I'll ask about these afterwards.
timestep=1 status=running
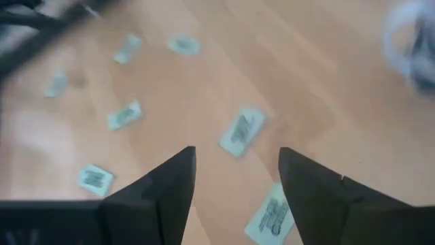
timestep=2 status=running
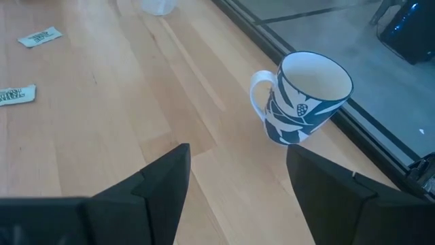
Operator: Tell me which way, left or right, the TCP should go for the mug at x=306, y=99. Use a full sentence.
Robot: The lateral correction needed for the mug at x=306, y=99 is to the right.
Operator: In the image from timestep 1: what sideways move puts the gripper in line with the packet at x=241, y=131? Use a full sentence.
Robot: The arm's lateral step to align the jaws with the packet at x=241, y=131 is 17 millimeters to the right.
